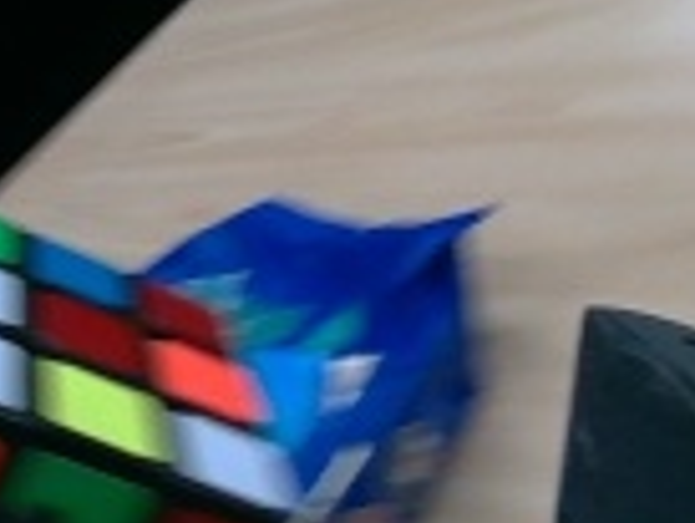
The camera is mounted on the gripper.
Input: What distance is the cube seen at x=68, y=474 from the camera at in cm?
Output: 12.5 cm
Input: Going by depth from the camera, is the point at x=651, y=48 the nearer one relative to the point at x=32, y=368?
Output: no
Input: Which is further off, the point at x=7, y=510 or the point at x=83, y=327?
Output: the point at x=83, y=327
